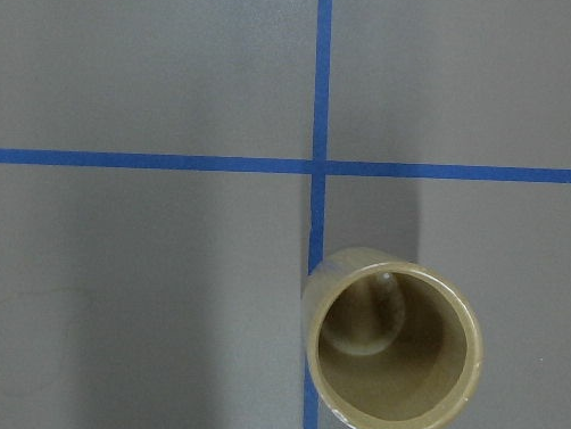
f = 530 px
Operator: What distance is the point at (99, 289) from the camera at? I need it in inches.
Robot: Approximately 15 in.
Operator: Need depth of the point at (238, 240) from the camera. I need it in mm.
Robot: Approximately 370 mm.
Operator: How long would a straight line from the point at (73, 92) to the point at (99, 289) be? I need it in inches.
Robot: Approximately 5 in.
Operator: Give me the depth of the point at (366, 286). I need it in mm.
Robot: Approximately 360 mm.
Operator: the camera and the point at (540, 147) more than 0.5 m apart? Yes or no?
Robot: No.
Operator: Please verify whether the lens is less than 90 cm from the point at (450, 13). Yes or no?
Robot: Yes.
